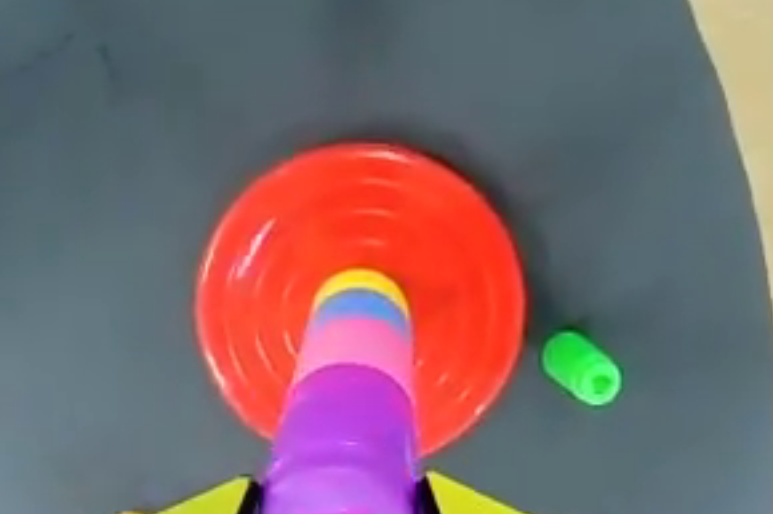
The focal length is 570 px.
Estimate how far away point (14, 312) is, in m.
0.30
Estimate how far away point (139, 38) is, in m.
0.27
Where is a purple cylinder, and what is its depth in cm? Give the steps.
Position in the image: (345, 456)
Edge pixels: (265, 478), (414, 478)
Size in pixels = 414 - 265 = 149 px
Actual size ≈ 3.0 cm
Distance from the camera = focal length * actual size / size in pixels = 570 * 3.0 / 149 = 11.5 cm
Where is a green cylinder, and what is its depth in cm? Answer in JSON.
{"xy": [577, 363], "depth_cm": 26.6}
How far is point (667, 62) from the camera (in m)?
0.27
